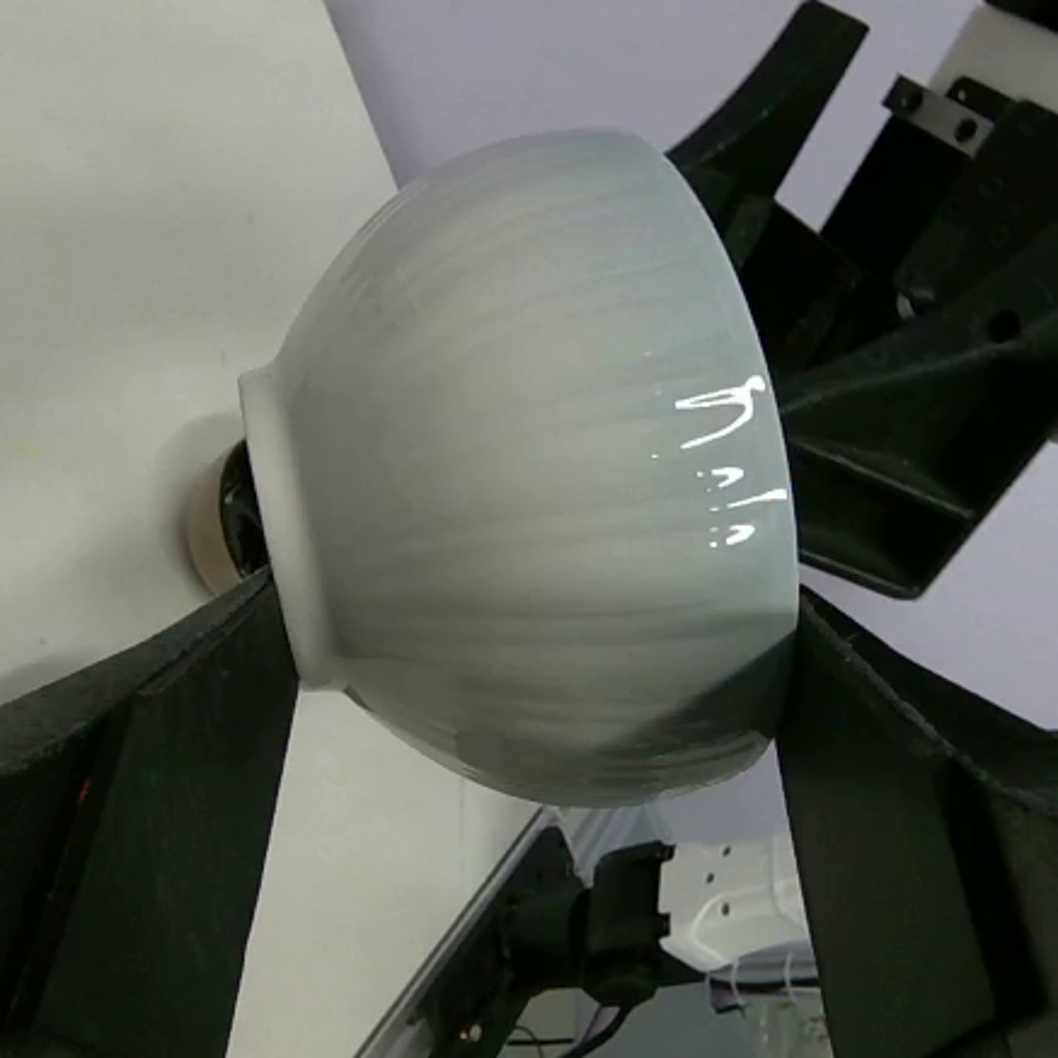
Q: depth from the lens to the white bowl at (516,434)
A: 4.6 in
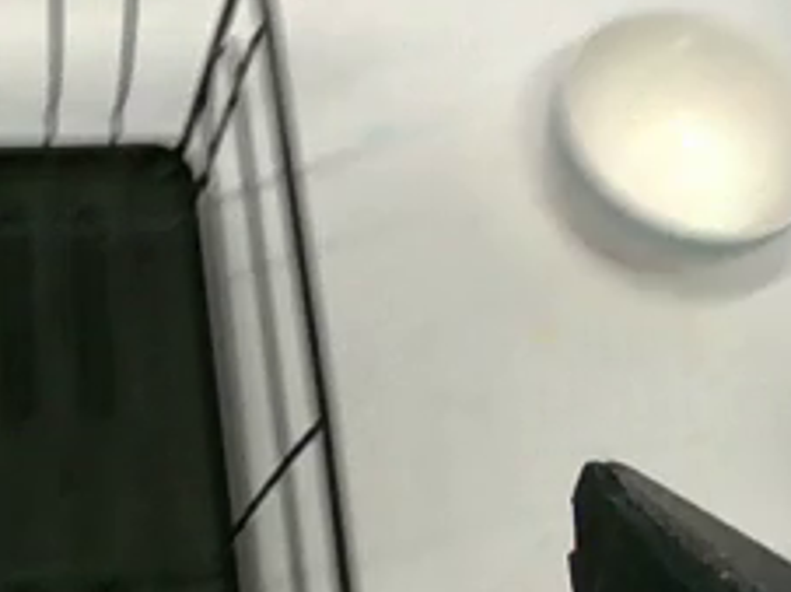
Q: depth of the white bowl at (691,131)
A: 25.6 in
